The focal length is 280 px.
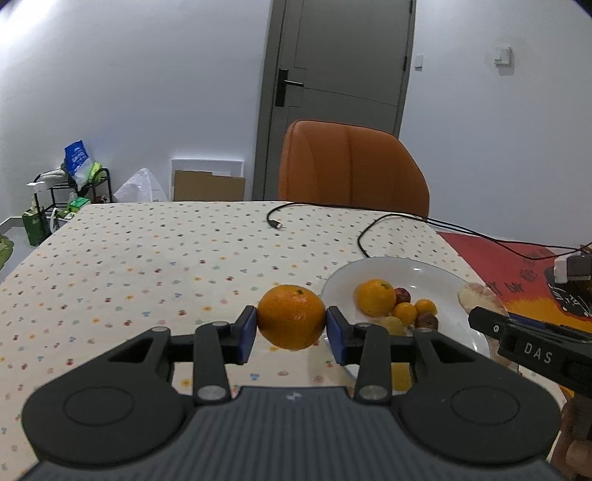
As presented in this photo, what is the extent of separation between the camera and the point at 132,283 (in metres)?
0.27

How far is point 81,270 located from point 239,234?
234mm

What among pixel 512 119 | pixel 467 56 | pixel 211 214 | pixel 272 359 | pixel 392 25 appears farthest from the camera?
pixel 392 25

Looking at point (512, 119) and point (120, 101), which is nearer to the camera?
point (512, 119)

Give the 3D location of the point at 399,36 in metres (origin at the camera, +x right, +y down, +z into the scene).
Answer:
(0.670, -1.342, 1.266)

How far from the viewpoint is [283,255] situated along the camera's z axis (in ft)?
1.19

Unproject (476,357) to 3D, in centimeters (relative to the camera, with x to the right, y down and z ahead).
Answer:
(5.8, 3.5, 6.8)

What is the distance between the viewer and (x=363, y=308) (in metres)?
0.26

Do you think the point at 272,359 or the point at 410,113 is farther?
the point at 410,113

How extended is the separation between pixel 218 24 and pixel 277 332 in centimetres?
173.9

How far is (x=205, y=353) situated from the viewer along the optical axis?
0.08 meters

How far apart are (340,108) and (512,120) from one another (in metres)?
1.03

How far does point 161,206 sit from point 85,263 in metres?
0.20

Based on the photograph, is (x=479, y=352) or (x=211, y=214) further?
(x=211, y=214)

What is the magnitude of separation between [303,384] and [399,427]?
166 mm

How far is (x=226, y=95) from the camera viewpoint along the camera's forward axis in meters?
1.40

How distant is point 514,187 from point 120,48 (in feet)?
7.11

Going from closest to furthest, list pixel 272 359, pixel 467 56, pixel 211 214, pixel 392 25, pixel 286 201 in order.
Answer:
pixel 272 359, pixel 211 214, pixel 286 201, pixel 467 56, pixel 392 25

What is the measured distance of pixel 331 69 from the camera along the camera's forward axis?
4.510 ft

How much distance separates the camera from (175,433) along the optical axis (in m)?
0.04

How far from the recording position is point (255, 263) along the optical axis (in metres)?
0.34

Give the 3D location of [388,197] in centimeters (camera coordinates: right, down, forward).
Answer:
(26.4, -13.9, 72.6)

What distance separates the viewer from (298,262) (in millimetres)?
352
